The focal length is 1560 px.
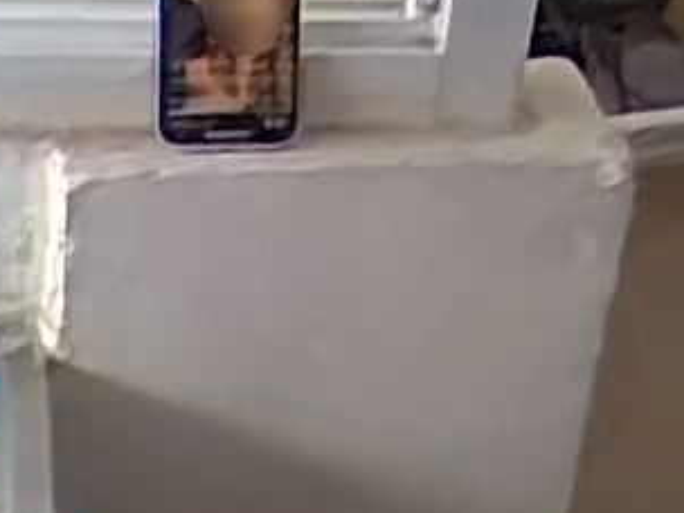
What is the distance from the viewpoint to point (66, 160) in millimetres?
743

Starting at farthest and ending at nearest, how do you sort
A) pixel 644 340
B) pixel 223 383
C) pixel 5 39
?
pixel 644 340
pixel 223 383
pixel 5 39

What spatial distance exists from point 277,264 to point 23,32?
6.72 inches

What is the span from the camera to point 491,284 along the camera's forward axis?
81.0cm

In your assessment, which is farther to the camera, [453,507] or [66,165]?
[453,507]

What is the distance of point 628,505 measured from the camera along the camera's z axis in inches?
46.91

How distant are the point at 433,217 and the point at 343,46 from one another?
0.315 ft

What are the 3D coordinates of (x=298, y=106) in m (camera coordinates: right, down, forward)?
(-0.021, -0.073, 0.762)

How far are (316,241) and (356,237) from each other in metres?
0.020

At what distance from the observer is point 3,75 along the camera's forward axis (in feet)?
2.411

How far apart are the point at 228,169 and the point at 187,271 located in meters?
0.058

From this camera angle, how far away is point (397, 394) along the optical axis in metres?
0.843

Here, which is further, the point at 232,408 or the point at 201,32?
the point at 232,408

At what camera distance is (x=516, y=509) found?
0.896 meters

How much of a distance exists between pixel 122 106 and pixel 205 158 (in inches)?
1.91

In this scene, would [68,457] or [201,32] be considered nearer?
[201,32]

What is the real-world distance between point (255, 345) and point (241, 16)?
17.4cm

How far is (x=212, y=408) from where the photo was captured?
82.3 centimetres

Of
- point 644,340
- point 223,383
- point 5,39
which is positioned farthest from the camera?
point 644,340

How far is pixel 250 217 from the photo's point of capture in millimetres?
761

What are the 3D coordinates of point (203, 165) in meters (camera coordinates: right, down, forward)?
(-0.067, -0.044, 0.749)

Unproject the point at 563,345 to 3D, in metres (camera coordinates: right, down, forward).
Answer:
(0.116, 0.046, 0.839)

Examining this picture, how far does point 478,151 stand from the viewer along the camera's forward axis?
2.547 ft
